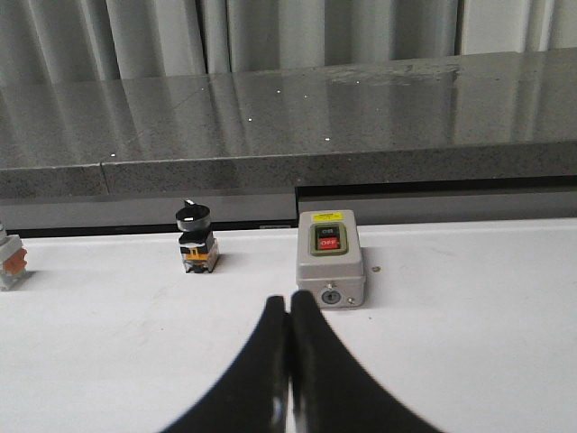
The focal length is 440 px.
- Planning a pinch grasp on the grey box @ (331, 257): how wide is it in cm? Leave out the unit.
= 5.7
